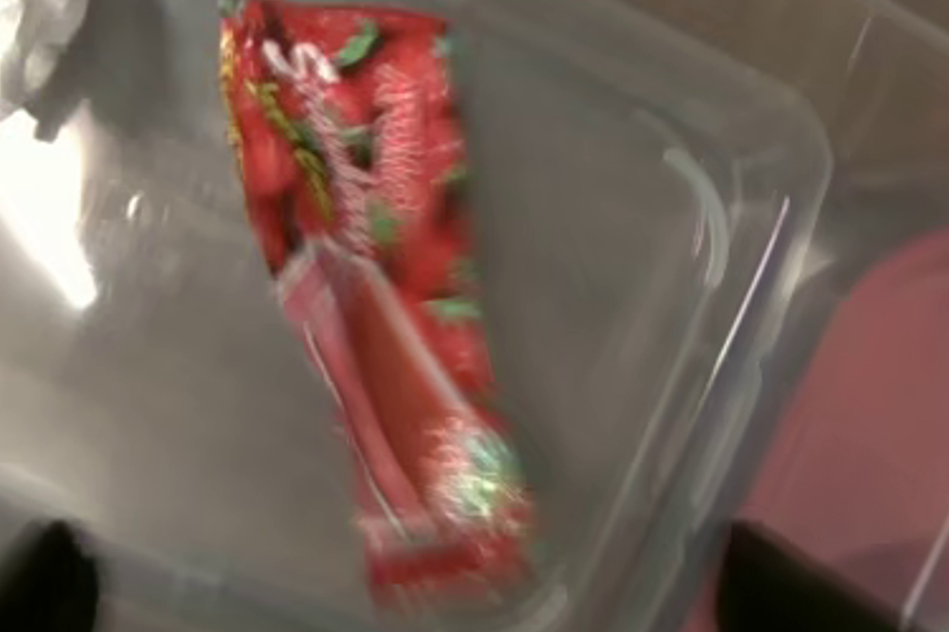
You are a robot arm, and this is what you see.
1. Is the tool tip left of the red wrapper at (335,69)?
No
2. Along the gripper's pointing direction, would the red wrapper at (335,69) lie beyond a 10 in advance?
No
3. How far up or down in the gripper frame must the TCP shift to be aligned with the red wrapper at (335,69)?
1.1 in up
